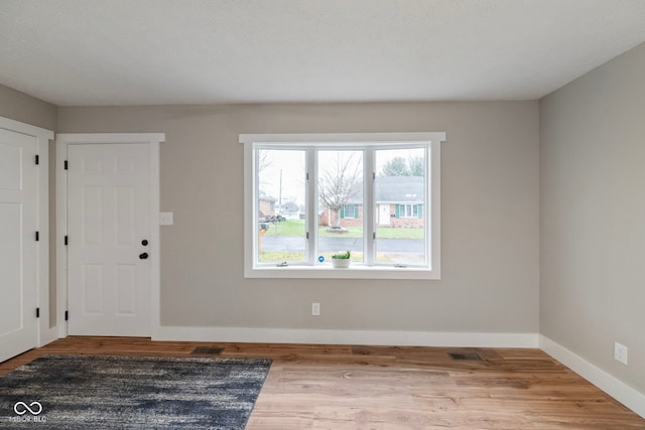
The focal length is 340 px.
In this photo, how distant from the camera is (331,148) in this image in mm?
3547

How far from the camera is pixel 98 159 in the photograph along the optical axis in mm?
3531

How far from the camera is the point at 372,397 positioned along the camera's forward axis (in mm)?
2422

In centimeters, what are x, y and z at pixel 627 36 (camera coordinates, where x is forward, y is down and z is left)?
(210, -110, -188)

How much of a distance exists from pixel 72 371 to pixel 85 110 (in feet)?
8.12

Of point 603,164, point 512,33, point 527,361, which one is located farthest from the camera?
point 527,361

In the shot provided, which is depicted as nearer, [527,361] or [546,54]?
[546,54]

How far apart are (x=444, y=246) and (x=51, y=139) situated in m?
4.05

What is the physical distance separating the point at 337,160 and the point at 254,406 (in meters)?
2.33

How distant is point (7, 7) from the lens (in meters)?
1.81

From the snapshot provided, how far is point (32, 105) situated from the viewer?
3193mm

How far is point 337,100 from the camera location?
3273 mm

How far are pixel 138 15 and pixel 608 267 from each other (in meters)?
3.49

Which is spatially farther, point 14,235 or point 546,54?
point 14,235

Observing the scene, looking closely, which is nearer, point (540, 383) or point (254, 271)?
point (540, 383)

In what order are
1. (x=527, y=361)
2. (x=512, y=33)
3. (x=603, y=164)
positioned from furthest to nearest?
(x=527, y=361), (x=603, y=164), (x=512, y=33)

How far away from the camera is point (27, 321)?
3.20 metres

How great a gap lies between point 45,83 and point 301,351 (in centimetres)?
321

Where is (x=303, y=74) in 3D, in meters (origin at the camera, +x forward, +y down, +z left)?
(2.66, -1.10, 0.15)

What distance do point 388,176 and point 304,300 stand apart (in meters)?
1.52

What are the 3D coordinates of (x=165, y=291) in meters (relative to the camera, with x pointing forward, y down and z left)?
(3.48, 0.78, 1.59)

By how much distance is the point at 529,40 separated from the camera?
2.15m

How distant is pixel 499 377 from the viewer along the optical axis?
8.88ft
